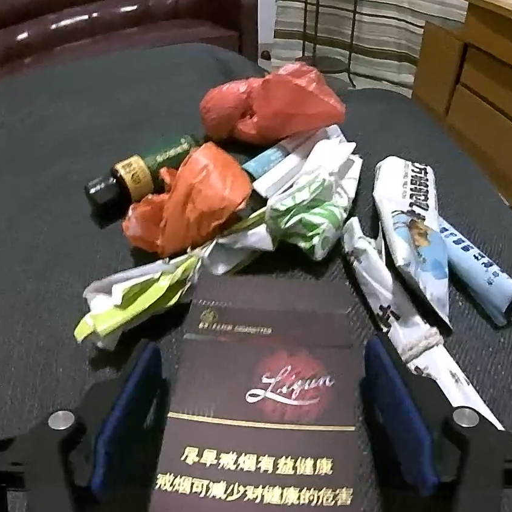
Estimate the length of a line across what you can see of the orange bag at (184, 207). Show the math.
Real span ~ 5.0 cm
Endpoints: (147, 250), (230, 155)
Span in the image = sqrt((230 - 147)**2 + (250 - 155)**2) = 126 px
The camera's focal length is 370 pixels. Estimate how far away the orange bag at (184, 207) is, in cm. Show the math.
Depth = focal length * real span / span in the image = 370 * 5.0 / 126 = 14.7 cm
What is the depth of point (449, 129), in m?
1.333
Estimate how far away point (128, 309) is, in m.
0.119
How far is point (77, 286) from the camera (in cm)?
14.6
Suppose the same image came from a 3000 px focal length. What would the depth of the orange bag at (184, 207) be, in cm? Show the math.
Depth = focal length * real span / span in the image = 3000 * 5.0 / 126 = 119.0 cm
